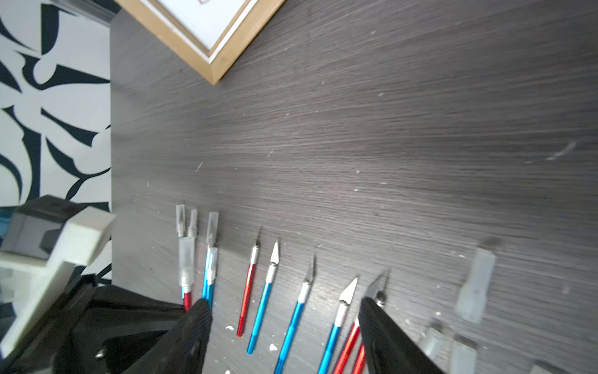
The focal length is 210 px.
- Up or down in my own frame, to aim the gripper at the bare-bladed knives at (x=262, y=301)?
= down
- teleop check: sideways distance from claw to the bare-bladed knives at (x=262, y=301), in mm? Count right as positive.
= -32
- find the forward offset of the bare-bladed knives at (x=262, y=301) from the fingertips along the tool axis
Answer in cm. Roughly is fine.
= 10
